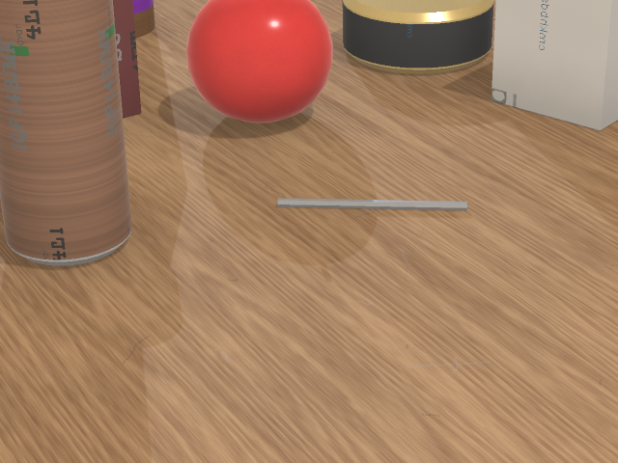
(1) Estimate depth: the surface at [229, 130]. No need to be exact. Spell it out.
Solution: Sixty-nine centimetres
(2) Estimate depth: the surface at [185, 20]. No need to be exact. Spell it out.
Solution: Eighty-four centimetres
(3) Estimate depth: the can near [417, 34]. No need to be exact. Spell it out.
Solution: Seventy-four centimetres
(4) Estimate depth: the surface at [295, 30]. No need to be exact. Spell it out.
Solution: Sixty-six centimetres
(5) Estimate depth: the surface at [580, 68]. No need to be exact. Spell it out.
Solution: Sixty-seven centimetres
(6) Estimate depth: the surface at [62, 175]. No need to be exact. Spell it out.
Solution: Fifty-four centimetres
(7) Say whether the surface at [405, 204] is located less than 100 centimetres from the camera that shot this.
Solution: Yes
